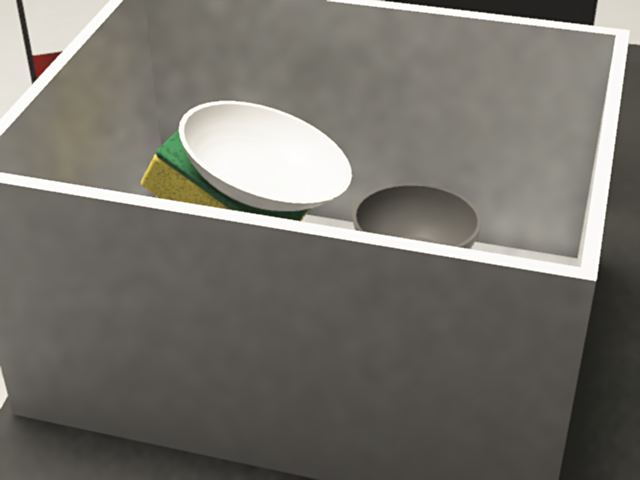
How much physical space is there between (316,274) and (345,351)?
0.062 metres

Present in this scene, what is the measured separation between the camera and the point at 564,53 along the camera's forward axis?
0.868 metres

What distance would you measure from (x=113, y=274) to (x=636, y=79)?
715mm

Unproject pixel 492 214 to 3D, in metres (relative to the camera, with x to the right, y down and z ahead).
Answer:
(0.149, -0.022, 0.979)

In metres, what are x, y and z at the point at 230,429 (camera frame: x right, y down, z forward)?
(-0.063, 0.132, 0.791)

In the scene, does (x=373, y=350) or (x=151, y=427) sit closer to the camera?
(x=373, y=350)

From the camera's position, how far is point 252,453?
2.626 feet

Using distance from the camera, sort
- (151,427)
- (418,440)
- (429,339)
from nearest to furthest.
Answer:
(429,339)
(418,440)
(151,427)

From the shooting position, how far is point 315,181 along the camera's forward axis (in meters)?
0.831

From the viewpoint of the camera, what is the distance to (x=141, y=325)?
0.750m

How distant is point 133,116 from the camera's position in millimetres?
958

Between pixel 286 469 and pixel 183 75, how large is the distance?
365 millimetres

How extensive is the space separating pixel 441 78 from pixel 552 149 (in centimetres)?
10.8

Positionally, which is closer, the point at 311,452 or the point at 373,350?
the point at 373,350

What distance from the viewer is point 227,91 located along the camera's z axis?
975mm

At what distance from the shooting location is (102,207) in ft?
2.278

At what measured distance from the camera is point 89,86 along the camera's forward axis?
2.841 ft
